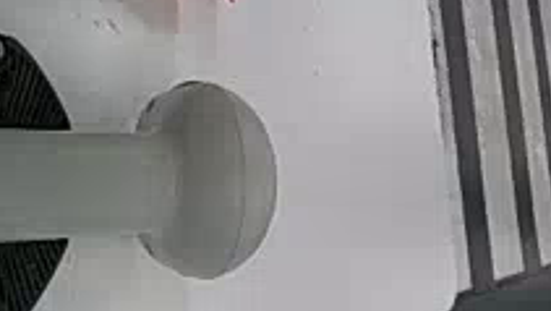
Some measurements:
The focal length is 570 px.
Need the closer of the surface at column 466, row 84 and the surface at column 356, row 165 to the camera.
surface at column 356, row 165
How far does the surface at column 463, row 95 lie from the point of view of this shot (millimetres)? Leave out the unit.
2948
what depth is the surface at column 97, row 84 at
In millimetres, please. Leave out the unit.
243
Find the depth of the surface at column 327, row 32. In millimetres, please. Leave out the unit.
403
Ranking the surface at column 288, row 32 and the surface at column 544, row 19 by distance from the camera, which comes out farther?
surface at column 544, row 19
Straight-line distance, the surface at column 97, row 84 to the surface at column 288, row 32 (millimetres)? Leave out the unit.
156
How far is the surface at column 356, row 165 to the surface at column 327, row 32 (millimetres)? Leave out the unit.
96
